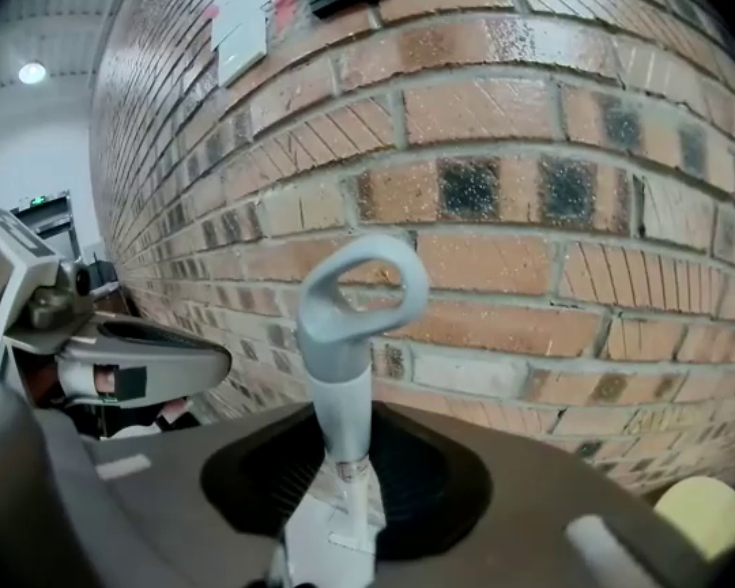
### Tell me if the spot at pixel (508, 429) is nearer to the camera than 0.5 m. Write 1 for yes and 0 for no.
1

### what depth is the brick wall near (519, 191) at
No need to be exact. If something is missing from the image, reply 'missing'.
About 0.13 m.

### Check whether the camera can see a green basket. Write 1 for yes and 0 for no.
0

